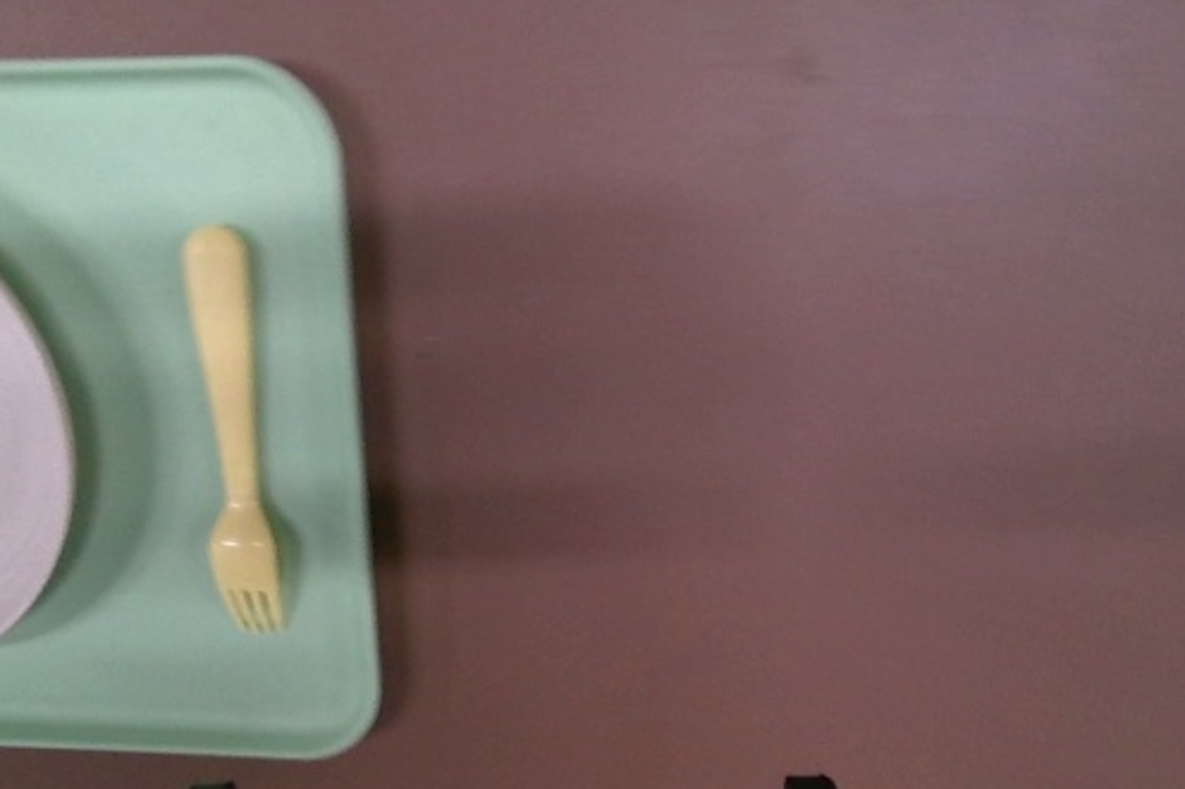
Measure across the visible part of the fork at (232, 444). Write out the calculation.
True size ≈ 15.6 cm
Edge pixels: (211, 225), (251, 630)
Apparent size = √((251 − 211)² + (630 − 225)²) = 407 px
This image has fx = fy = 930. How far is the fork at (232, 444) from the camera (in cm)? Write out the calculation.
Distance from the camera = focal length × true size / apparent size = 930 × 15.6 / 407 = 35.6 cm
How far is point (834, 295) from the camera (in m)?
0.315
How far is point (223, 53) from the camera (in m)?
0.306
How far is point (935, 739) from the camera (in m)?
0.364
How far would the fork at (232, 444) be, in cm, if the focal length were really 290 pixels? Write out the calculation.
Distance from the camera = focal length × true size / apparent size = 290 × 15.6 / 407 = 11.1 cm
